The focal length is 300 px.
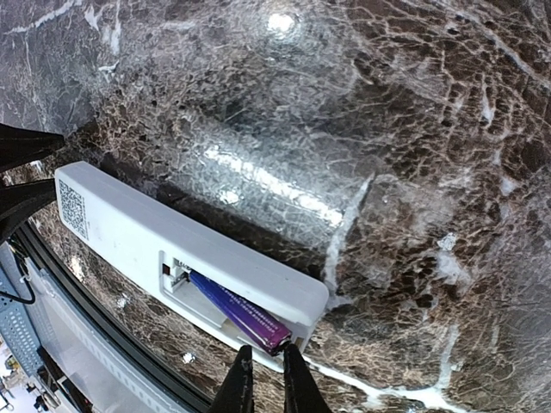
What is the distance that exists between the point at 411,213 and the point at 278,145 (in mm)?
46

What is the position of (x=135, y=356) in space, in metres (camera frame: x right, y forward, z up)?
(-0.110, 0.208, -0.125)

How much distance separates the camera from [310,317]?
85 millimetres

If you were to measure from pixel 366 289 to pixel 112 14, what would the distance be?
16.0cm

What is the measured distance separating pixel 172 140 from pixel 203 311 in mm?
69

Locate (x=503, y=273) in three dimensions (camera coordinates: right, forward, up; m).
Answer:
(0.073, 0.070, -0.021)

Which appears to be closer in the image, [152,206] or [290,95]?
[290,95]

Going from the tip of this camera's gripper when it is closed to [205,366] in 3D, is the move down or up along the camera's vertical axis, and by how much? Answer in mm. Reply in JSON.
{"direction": "down", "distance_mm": 45}

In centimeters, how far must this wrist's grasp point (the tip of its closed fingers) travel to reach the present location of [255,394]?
7.8

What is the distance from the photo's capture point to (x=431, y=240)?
0.079 m

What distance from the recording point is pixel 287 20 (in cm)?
7.6

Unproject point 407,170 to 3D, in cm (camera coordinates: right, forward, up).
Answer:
(3.9, 7.6, 1.0)

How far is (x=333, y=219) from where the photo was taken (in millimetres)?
92

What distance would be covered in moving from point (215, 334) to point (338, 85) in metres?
0.098

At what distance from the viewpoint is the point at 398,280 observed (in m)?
0.088

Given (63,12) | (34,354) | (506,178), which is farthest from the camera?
(34,354)

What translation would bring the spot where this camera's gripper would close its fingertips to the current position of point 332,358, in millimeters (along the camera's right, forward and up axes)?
(27, 18, -12)

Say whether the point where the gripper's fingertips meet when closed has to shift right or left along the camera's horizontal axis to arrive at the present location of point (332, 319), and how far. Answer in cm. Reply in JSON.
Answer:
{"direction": "right", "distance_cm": 2.4}

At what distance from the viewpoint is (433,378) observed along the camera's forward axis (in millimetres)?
92

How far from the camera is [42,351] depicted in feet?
1.681

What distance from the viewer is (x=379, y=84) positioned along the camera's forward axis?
0.236 ft

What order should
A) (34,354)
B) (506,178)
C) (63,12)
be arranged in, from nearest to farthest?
(506,178) → (63,12) → (34,354)

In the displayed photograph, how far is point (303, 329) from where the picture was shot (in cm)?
8.9

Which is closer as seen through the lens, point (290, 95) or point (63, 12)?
point (290, 95)

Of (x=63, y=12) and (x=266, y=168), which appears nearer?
(x=266, y=168)

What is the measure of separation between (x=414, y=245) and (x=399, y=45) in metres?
0.058

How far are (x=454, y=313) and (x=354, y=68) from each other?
0.084 metres
